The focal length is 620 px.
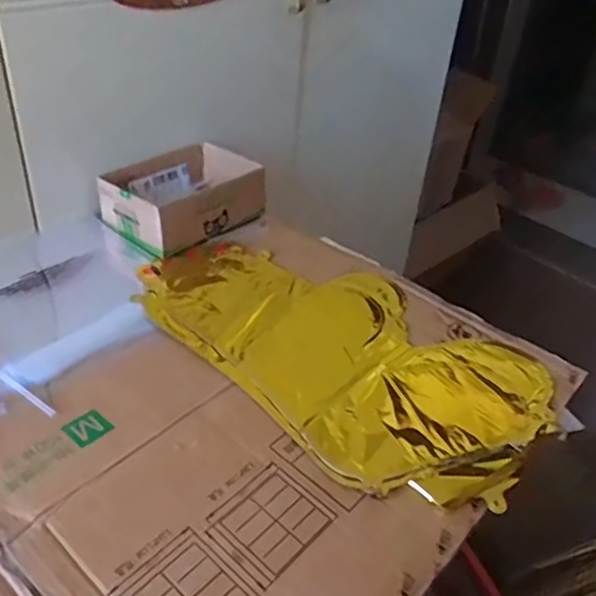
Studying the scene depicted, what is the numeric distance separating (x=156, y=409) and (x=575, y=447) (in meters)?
0.66

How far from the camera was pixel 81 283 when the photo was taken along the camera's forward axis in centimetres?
83.8

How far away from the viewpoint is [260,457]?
1.762 ft

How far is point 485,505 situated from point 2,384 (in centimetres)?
44.5

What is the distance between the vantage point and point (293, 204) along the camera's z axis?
1.77m

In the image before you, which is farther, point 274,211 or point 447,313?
point 274,211

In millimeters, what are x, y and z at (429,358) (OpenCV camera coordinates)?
(139, 64, 657)

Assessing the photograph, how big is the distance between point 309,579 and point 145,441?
0.18 metres

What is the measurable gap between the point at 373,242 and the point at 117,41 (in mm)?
972

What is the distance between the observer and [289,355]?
645 millimetres

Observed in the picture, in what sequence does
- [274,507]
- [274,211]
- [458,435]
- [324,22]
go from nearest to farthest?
[274,507]
[458,435]
[324,22]
[274,211]

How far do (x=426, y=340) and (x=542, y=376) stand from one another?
126 mm

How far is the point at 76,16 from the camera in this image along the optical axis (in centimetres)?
114.9

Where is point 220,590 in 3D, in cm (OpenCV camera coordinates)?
(-5.5, 20.8, 44.4)

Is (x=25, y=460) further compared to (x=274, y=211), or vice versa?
(x=274, y=211)

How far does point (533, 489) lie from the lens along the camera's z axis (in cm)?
85.2

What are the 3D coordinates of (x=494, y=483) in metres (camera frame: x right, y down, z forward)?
(0.170, 0.160, 0.539)

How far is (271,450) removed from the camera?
0.54 meters

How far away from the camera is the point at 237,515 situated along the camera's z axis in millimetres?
493

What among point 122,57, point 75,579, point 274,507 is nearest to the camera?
point 75,579

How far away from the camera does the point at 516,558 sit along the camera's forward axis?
771 millimetres

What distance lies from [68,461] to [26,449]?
41mm

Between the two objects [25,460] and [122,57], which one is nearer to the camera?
[25,460]
